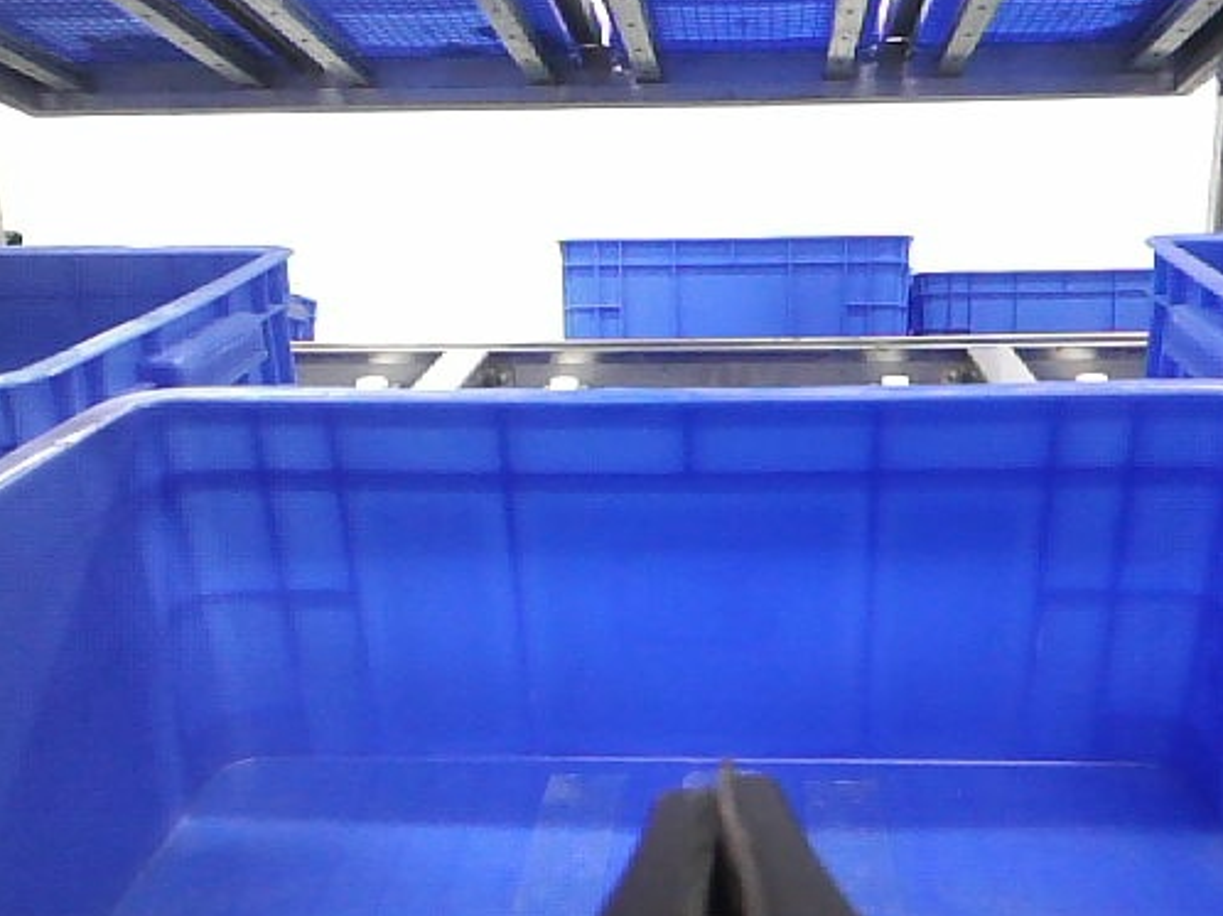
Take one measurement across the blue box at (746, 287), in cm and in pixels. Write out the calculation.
Real size ≈ 42.0 cm
Opposite edges: (566, 290), (907, 285)
Apparent size = √((907 - 566)² + (290 - 285)²) = 341 px
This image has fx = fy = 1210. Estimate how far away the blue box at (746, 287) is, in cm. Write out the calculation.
Distance from the camera = focal length · real size / apparent size = 1210 · 42.0 / 341 = 149.0 cm
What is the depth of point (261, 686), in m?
0.499
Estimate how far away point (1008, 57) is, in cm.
203.0
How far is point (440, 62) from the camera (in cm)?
201.2
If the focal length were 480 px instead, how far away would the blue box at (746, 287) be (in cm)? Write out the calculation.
Distance from the camera = focal length · real size / apparent size = 480 · 42.0 / 341 = 59.1 cm
